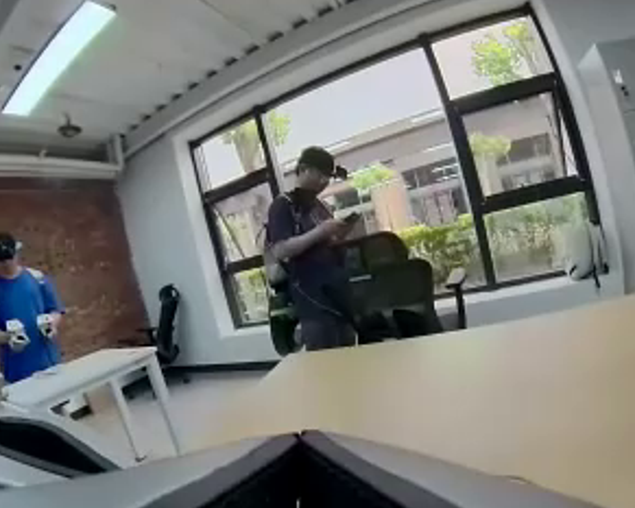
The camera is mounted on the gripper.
depth of the point at (358, 182)
[A] 285 centimetres
[B] 131 centimetres
A
depth of the point at (411, 7)
[A] 219 centimetres
[B] 103 centimetres
A
depth of the point at (463, 234)
[A] 175 centimetres
[B] 375 centimetres
[C] 256 centimetres
C
depth of the point at (502, 234)
[A] 145 centimetres
[B] 709 centimetres
[C] 417 centimetres
[D] 246 centimetres
D
depth of the point at (409, 20)
[A] 122 centimetres
[B] 67 centimetres
[C] 222 centimetres
[D] 405 centimetres
C
depth of the point at (500, 9)
[A] 215 centimetres
[B] 104 centimetres
A
